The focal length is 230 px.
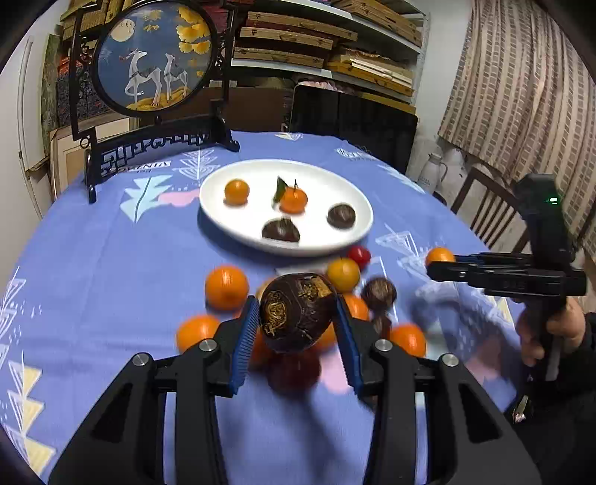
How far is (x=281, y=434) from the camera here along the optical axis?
4.95 inches

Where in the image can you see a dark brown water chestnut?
(296, 312)

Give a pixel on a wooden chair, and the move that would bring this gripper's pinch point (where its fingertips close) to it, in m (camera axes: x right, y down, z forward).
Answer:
(484,209), offset (0.735, -0.175, 0.522)

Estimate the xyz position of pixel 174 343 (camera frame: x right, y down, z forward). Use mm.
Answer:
(-105, 85, 167)

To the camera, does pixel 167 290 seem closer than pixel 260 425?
No

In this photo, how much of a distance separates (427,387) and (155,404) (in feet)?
0.309

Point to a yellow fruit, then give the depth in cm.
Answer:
(344, 274), 23.1 cm

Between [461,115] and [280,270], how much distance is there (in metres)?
1.643

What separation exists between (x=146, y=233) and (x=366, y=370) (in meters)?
0.308

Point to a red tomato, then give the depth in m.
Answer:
(358,254), 0.268 m

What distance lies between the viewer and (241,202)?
329 mm

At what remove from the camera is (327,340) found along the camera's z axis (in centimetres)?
16.3

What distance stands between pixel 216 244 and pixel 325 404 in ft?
0.707

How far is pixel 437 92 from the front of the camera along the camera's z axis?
1.204 m

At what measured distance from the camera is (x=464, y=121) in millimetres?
1060

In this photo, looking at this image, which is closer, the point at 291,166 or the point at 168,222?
the point at 168,222

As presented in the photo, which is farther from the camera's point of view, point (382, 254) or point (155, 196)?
point (155, 196)

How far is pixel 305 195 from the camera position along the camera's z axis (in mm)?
335

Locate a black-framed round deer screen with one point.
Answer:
(155, 56)

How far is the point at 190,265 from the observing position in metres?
0.241

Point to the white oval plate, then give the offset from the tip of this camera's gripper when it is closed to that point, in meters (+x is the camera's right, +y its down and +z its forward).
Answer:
(335, 179), offset (0.077, -0.158, 0.282)

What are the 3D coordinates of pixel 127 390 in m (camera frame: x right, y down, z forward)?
(-0.054, 0.047, 0.048)

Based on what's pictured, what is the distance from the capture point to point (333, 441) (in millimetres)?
123
